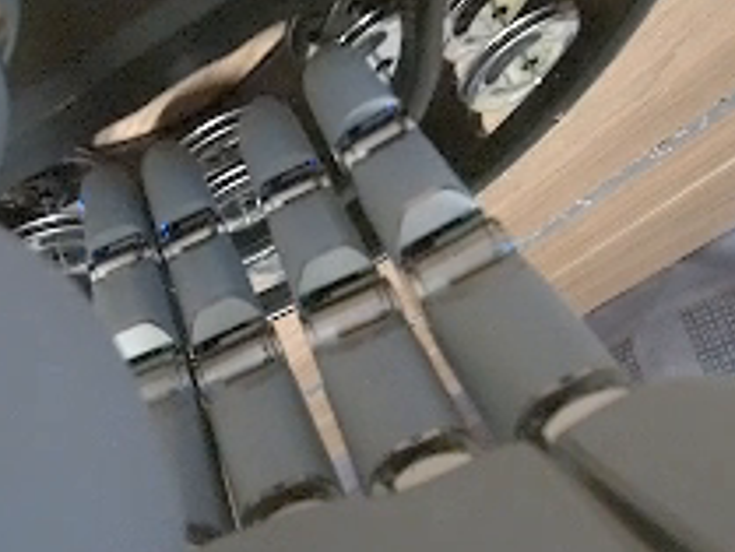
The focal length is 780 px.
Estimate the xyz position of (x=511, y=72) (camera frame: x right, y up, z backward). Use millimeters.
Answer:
(35, 49, -224)

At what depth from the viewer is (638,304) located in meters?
0.711

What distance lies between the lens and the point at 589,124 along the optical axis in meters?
0.377

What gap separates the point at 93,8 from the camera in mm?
136

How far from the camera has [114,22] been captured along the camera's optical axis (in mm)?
134

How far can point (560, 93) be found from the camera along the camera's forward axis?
221 millimetres

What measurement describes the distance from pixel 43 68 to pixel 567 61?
136mm

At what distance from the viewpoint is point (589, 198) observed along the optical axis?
46.7cm

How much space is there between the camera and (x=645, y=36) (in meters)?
0.328

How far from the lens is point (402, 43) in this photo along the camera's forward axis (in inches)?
7.07

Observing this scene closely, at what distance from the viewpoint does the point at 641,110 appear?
15.36 inches

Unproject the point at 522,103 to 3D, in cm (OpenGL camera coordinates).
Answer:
(3.9, 4.3, -23.2)

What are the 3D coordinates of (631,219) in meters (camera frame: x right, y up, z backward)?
(0.156, 0.030, -0.542)
